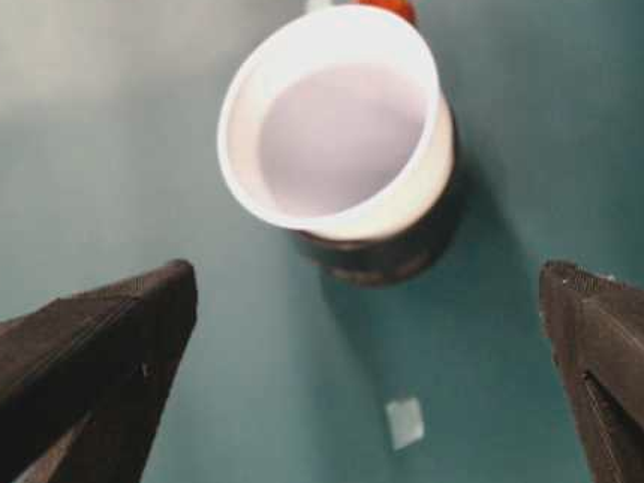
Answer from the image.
1. Please tell me the depth of the point at (466, 349) as seen from the camera. Tell me briefly.
I'd estimate 35.8cm.
2. Give the 3D distance separating the point at (280, 266) and the point at (175, 44). Tell me briefly.
It comes to 11.9cm.
3. Looking at this photo, what's the depth of the point at (153, 253)? Tell me briefly.
39.7cm or so.
4. Estimate how far from the lens the point at (581, 96) is. Tell me briefly.
Estimated at 38.3cm.
5. distance from camera to the point at (175, 44)? Tell me briefly.
42.9cm from the camera.
6. Can you tell if the point at (270, 130) is closer to the camera than the point at (42, 102)? Return a boolean.
True
7. The point at (280, 266) is how far from the camera? Tell me briefly.
38.4cm or so.
8. What is the distance between the point at (153, 253) and the point at (581, 96), measured point to point? Tell me briefly.
Estimated: 18.9cm.
